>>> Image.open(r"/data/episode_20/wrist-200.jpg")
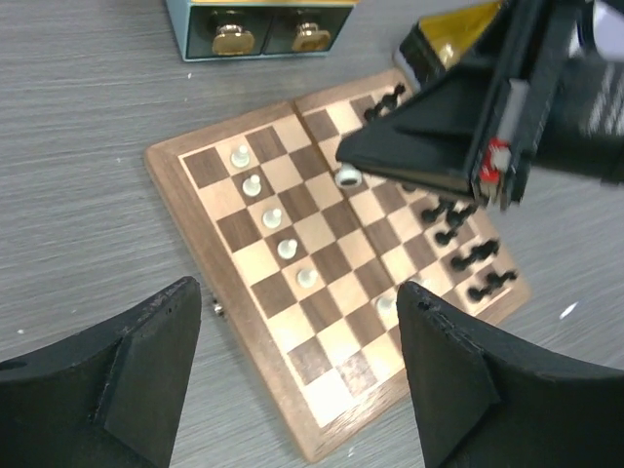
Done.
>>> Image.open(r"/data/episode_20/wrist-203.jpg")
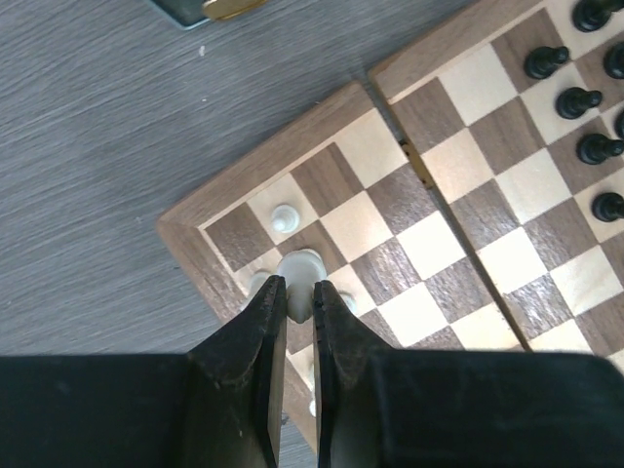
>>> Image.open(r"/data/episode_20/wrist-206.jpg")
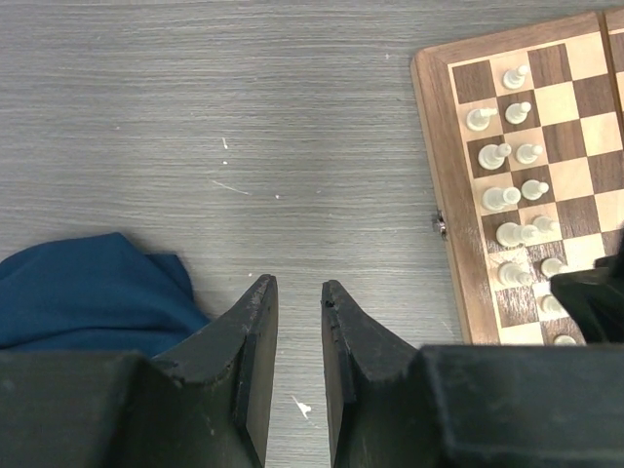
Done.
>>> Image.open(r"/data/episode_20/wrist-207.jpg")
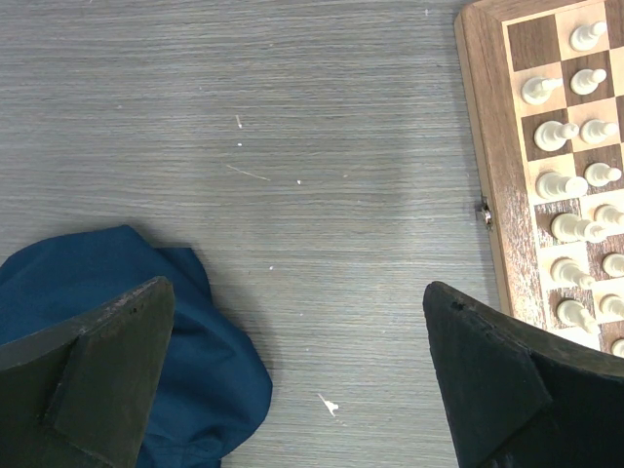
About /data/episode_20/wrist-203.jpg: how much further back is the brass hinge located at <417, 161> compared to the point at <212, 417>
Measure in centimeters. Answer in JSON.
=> {"answer_cm": 18.5}
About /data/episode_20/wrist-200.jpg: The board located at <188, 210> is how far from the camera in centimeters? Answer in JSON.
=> {"answer_cm": 34.5}
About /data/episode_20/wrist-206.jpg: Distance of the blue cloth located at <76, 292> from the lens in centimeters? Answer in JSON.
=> {"answer_cm": 31.4}
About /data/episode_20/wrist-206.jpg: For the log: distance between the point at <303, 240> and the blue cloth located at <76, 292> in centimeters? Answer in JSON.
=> {"answer_cm": 18.5}
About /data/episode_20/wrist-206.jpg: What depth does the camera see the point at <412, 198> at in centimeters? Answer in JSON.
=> {"answer_cm": 36.9}
